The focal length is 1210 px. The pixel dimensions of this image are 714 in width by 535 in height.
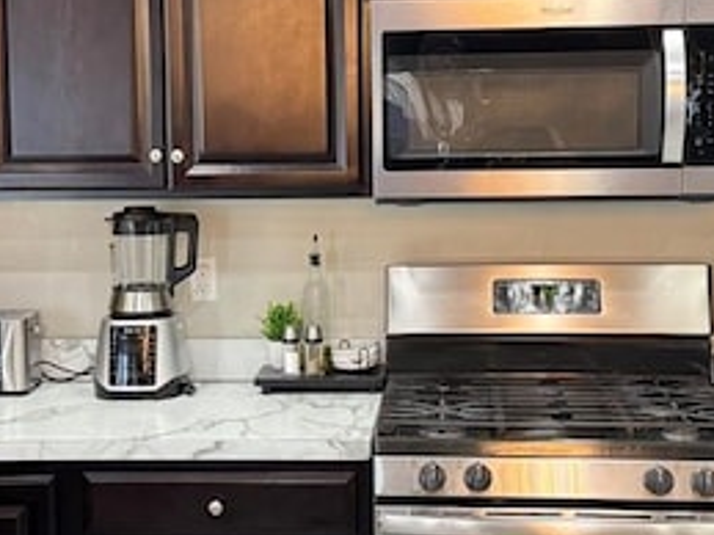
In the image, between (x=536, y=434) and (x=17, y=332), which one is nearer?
(x=536, y=434)

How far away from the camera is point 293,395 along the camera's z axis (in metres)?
2.74

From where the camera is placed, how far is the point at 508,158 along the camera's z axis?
97.9 inches

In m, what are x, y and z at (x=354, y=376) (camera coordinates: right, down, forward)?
(-0.01, 0.25, 2.77)

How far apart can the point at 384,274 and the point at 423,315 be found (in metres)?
0.17

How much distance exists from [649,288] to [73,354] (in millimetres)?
1391

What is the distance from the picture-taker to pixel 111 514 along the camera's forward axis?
7.89ft

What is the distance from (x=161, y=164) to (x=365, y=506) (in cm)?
85

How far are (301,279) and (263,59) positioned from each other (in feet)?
2.01

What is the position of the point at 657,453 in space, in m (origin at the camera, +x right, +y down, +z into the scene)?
(0.55, 0.34, 2.24)

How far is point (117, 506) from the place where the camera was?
7.88 ft

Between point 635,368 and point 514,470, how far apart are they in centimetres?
62

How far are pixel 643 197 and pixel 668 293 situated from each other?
359mm

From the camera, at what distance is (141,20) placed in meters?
2.57

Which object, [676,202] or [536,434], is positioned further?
[676,202]

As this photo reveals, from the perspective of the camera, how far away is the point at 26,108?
8.59ft

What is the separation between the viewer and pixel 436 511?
2285 millimetres

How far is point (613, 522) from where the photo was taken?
7.40ft

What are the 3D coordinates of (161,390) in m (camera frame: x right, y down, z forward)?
(-0.44, 0.27, 2.73)

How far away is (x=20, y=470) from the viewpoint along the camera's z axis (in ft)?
7.90
